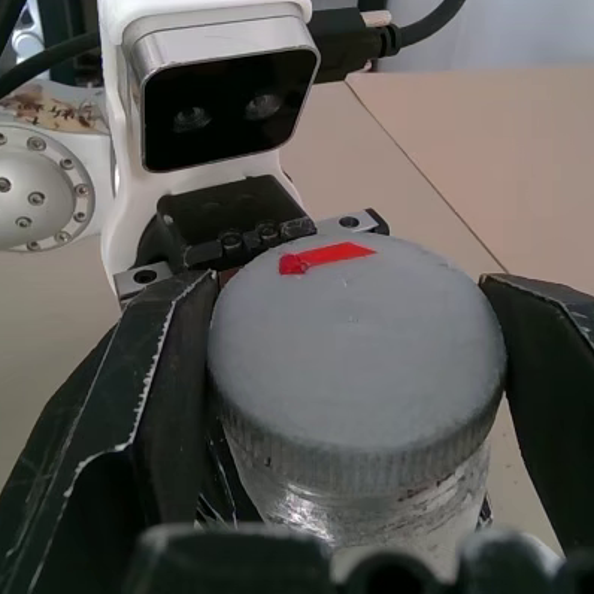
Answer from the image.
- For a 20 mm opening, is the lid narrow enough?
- no
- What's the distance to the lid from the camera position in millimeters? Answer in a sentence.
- In this image, the depth of the lid is roughly 91 mm.
